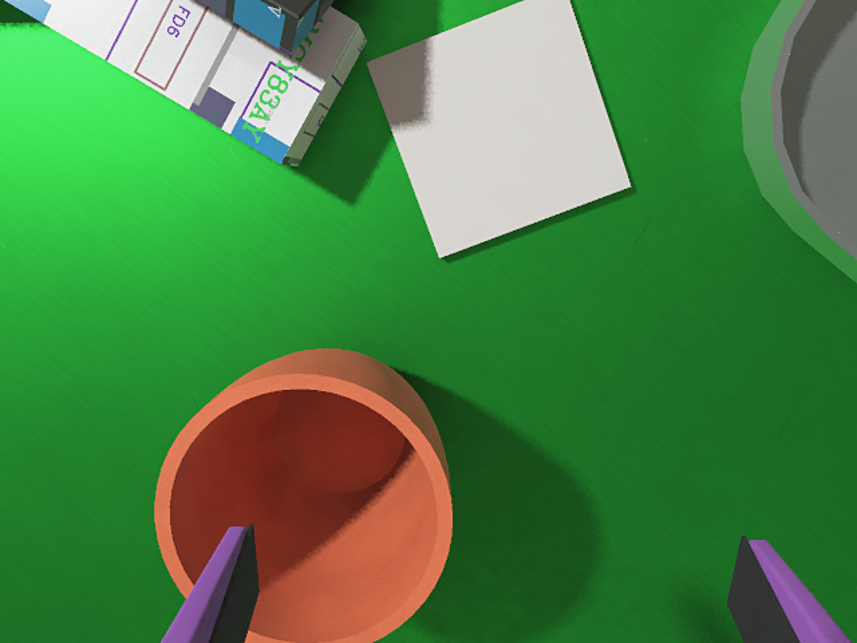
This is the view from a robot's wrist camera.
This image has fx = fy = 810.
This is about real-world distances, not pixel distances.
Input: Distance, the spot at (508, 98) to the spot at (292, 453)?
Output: 154 millimetres
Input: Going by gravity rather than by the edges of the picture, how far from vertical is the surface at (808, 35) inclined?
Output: 90°
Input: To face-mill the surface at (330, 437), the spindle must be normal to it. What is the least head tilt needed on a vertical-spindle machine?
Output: 0°
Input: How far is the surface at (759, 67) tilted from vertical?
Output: 0°
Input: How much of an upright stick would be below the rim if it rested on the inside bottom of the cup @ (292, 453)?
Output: 84 millimetres
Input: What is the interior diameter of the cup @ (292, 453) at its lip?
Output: 75 millimetres
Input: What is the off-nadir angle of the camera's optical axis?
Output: 9°
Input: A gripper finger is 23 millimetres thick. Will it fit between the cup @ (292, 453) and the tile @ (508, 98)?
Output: yes
